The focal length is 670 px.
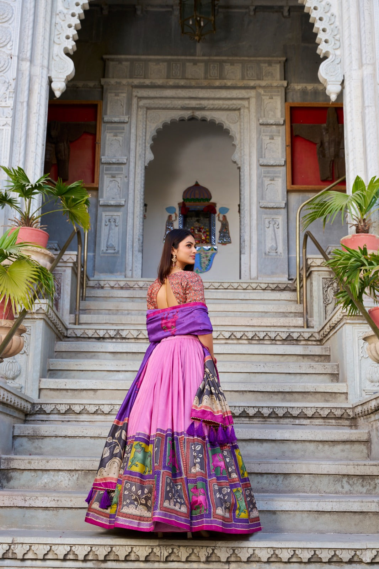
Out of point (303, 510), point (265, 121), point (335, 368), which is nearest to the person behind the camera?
point (303, 510)

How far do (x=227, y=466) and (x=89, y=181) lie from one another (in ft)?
21.8

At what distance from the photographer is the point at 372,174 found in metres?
5.57

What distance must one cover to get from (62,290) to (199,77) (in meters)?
4.51

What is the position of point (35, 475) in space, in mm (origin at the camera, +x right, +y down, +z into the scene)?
(-857, 1063, 3719)

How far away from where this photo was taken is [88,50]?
30.9ft

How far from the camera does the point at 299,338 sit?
18.7 ft

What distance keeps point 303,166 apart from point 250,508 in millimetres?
6844

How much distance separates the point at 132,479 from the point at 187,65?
7618 millimetres

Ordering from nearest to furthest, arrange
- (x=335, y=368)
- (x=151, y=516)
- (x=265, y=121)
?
(x=151, y=516) < (x=335, y=368) < (x=265, y=121)

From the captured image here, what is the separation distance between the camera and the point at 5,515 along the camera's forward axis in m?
3.39

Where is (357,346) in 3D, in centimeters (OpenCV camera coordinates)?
(122, 45, 485)

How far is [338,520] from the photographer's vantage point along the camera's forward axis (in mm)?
3383

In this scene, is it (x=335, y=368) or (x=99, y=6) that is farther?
(x=99, y=6)

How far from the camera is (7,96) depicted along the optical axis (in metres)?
5.71

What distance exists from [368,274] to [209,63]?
657 centimetres

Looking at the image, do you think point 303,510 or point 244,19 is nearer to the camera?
point 303,510

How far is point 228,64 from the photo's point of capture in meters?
9.42

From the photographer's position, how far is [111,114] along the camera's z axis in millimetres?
9242

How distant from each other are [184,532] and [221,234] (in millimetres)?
9552

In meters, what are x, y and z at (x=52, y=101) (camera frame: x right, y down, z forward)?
(-1.88, -2.51, 9.17)

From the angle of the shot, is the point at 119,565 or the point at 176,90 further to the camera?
the point at 176,90

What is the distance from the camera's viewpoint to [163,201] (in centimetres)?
1246
